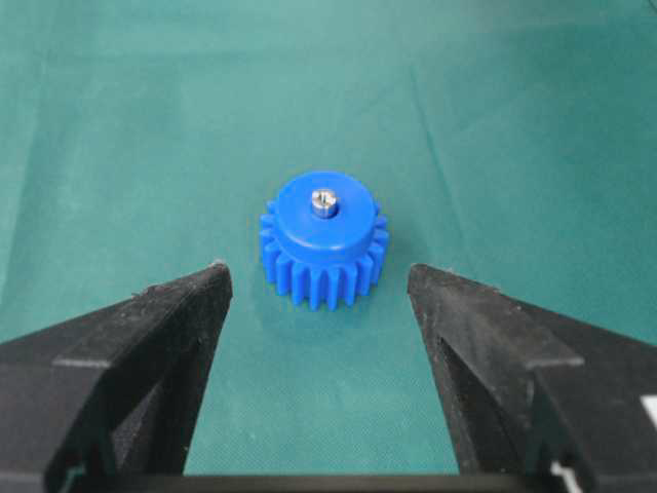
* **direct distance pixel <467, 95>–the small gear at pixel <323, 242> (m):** 0.185
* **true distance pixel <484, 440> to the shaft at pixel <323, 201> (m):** 0.205
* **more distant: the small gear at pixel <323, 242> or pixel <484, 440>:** small gear at pixel <323, 242>
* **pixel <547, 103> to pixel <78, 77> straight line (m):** 0.306
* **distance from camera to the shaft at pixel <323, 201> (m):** 0.318
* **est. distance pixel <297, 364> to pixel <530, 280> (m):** 0.133
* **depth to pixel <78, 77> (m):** 0.433
